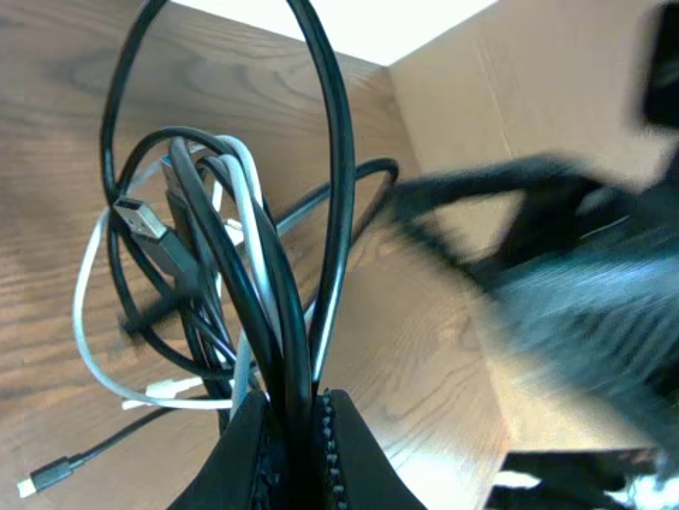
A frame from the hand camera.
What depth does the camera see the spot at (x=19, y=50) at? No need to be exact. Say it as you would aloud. three hundred thirty-four millimetres
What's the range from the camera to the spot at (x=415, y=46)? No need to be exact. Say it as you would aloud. eight hundred ninety-one millimetres
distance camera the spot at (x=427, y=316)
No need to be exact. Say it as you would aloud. eight hundred four millimetres
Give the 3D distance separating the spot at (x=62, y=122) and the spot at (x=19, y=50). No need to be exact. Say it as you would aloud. sixty-one millimetres
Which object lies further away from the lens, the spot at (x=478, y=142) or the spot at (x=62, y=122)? the spot at (x=478, y=142)
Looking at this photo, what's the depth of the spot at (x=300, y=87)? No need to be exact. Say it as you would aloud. six hundred fifty-eight millimetres
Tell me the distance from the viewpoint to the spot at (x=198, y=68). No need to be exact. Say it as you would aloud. four hundred ninety-five millimetres
